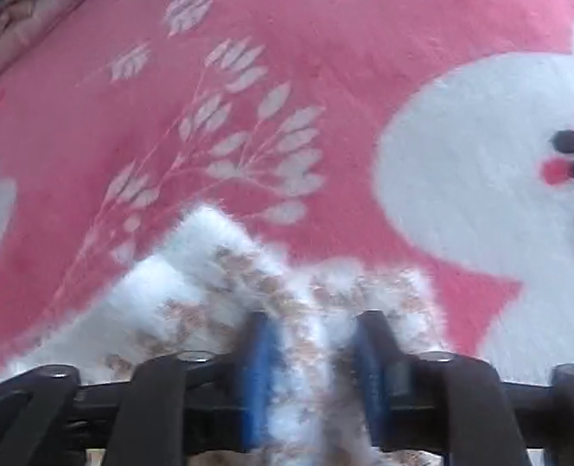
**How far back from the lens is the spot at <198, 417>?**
9.4 centimetres.

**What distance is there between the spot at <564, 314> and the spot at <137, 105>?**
27.4 centimetres.

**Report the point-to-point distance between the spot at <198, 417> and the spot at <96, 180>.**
26.9 centimetres.

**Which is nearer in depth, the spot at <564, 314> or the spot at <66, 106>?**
The spot at <564, 314>.

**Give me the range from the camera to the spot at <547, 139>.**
19.5 centimetres.

